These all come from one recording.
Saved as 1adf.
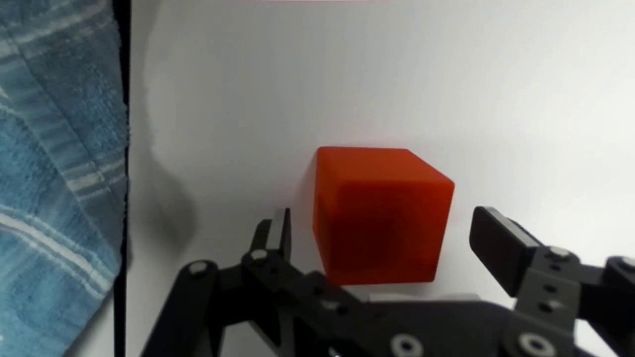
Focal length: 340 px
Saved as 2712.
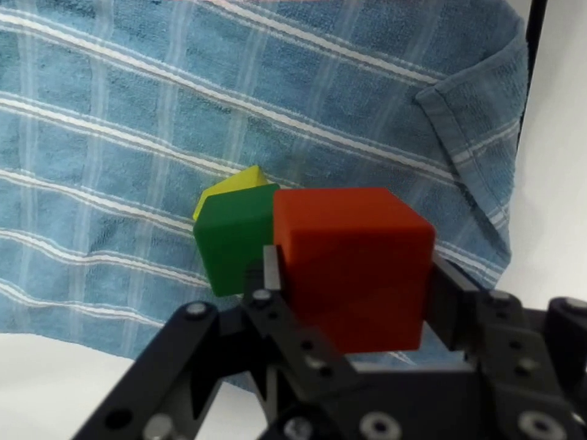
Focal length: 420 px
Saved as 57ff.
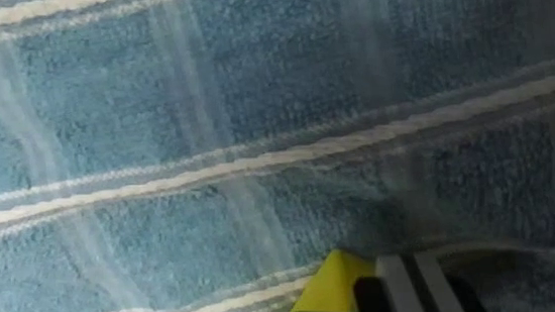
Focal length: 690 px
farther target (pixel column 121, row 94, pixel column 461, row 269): pixel column 461, row 269
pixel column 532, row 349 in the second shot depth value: 95 mm
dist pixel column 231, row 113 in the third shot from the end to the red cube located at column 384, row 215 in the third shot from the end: 86 mm
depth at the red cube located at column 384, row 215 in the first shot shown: 137 mm
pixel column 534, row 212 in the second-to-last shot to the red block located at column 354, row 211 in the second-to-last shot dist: 246 mm
